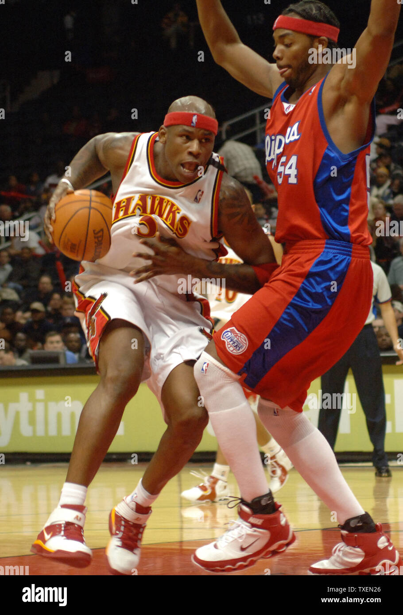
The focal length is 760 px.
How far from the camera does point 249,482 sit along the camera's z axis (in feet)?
10.1

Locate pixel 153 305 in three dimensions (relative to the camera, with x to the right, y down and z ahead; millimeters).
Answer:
(-231, -12, 3643)

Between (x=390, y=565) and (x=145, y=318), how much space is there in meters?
1.53

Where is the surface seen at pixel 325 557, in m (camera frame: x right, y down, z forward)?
(0.57, 1.15, 3.50)

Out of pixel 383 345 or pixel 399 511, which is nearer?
pixel 399 511

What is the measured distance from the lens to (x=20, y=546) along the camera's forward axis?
3877 mm

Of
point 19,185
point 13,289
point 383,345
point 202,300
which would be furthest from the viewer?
point 19,185

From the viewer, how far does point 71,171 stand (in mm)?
3791

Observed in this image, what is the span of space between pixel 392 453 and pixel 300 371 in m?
5.24

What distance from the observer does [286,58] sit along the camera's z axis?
316 cm

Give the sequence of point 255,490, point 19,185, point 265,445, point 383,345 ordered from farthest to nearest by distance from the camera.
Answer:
point 19,185 > point 383,345 > point 265,445 > point 255,490

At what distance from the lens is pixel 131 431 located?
834 centimetres

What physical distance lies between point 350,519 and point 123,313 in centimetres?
130

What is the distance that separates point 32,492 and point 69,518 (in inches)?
138

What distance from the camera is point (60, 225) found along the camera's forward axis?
3.46 metres

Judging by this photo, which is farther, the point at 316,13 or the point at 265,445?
the point at 265,445

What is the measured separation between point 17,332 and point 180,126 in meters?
7.65

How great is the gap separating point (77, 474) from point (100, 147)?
5.47 feet

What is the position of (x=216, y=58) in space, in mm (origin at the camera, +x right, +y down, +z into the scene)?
(79, -1285, 3932)

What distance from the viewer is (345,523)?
10.2 feet

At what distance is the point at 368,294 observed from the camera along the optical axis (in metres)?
3.07

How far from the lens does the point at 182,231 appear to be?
3.57 m

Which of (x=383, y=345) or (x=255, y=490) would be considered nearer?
(x=255, y=490)
